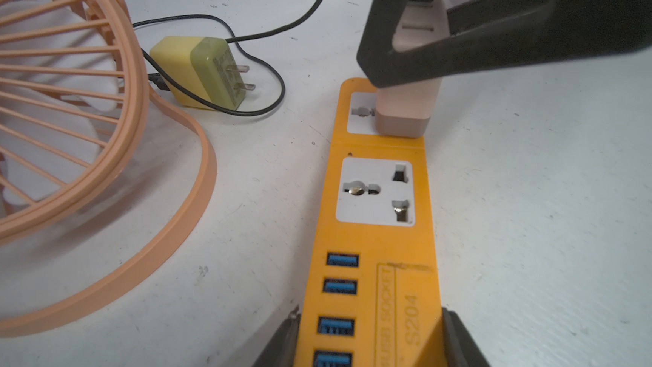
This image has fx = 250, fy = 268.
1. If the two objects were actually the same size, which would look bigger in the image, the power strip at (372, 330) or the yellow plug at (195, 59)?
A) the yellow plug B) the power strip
B)
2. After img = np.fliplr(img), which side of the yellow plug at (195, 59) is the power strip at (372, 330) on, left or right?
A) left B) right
A)
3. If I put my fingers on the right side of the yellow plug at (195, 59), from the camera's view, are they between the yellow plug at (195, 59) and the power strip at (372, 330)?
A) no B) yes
B)
